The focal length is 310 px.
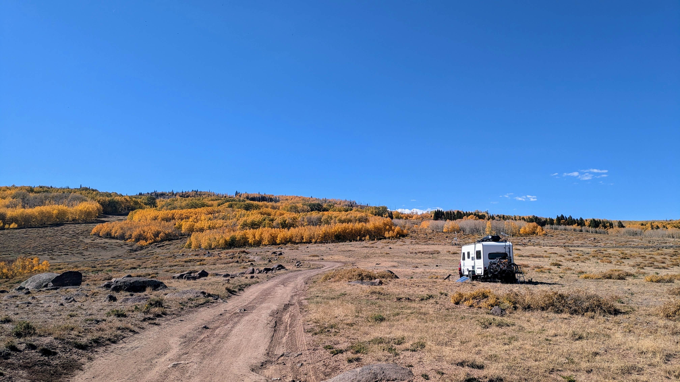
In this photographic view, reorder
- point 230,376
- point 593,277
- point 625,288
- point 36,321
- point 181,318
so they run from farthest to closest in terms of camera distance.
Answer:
point 593,277, point 625,288, point 181,318, point 36,321, point 230,376

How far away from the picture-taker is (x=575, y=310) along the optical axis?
15.7 m

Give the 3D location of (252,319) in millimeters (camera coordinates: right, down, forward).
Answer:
(-4754, 6970, 17016)

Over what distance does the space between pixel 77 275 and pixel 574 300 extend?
39291 mm

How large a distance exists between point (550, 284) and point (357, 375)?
83.2 ft

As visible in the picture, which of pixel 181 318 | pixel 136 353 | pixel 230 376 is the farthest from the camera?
pixel 181 318

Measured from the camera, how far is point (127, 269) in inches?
2231

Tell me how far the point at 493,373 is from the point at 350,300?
13.4 m

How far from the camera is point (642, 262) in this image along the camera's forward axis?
150ft

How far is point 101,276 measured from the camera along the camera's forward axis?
4134 centimetres

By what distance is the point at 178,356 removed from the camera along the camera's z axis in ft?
36.4

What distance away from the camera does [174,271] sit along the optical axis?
50219 millimetres

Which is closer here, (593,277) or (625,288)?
(625,288)

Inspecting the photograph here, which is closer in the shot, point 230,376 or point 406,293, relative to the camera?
point 230,376

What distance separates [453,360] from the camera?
31.8 ft

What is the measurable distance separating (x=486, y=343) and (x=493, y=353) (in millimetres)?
1245

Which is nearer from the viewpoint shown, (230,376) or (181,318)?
(230,376)

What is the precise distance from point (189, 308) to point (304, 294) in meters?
9.69

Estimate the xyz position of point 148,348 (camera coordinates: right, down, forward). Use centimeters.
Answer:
(-720, 592, 1182)

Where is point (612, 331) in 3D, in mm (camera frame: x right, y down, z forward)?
(10671, 5529, 12336)

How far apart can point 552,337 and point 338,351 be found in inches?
321

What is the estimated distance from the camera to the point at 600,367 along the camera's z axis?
8.89 metres

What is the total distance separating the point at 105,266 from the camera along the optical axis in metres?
65.2
